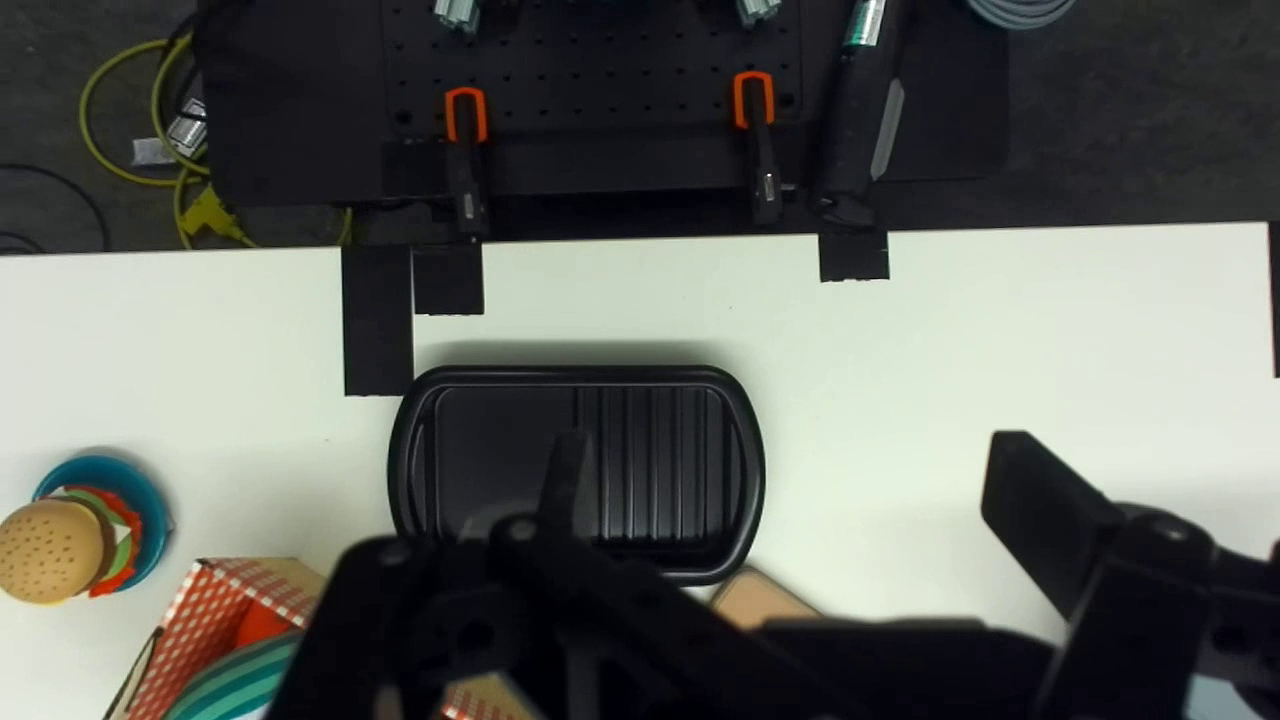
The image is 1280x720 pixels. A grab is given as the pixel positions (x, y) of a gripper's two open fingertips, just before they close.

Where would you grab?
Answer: [[592, 399], [601, 348]]

